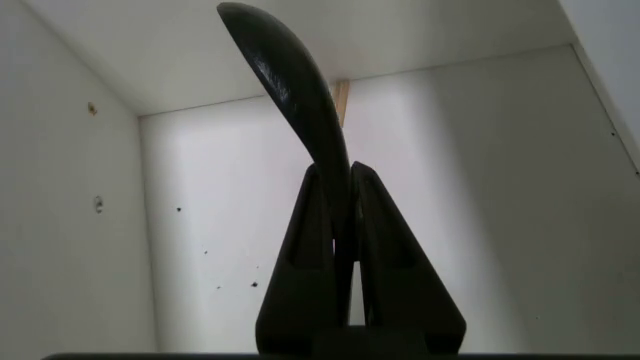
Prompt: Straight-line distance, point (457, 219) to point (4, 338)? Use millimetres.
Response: around 269 mm

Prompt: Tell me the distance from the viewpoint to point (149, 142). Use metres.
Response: around 0.268 m

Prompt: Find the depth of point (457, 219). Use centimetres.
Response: around 25.2 cm

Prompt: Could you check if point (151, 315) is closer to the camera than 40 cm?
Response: yep

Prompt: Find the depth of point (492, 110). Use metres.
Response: around 0.273 m

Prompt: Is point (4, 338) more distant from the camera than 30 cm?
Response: nope

